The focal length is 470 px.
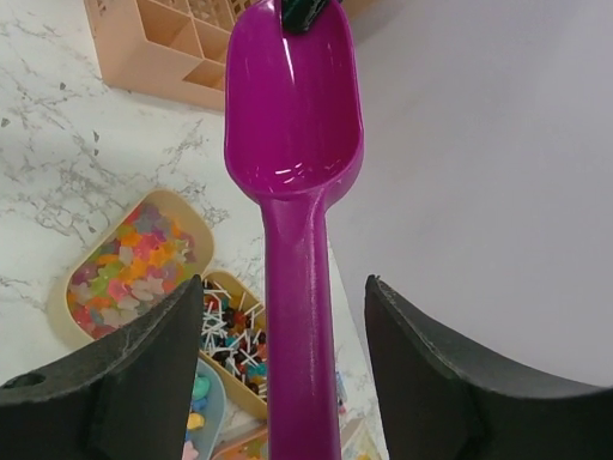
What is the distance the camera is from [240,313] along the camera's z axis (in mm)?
543

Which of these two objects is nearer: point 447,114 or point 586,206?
point 586,206

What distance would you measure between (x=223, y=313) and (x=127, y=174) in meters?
0.190

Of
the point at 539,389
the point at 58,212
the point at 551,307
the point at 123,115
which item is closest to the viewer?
the point at 539,389

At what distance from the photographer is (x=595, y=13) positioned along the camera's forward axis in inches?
22.07

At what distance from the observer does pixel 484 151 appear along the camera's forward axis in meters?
0.640

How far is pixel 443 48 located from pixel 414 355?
66.9 centimetres

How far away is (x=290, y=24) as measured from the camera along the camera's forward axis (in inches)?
8.91

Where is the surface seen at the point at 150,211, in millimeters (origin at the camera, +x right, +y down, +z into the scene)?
(-170, -20, 504)

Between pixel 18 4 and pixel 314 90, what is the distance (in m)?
0.448

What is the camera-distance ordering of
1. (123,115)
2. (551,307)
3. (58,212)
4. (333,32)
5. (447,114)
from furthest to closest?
(447,114), (551,307), (123,115), (58,212), (333,32)

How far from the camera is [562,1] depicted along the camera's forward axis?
582 mm

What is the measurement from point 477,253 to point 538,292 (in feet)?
0.295

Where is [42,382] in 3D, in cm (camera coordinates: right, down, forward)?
(-4.2, 2.4, 7.3)

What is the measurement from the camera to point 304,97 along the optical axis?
0.221 meters

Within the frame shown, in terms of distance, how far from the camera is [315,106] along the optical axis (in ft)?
0.711

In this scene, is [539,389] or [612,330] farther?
[612,330]

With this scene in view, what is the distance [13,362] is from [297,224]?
322mm

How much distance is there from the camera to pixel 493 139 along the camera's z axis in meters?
0.632

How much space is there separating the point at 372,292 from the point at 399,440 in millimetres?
42

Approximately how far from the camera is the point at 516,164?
0.616 metres

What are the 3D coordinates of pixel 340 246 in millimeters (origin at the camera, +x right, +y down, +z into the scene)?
(56, 27, 780)
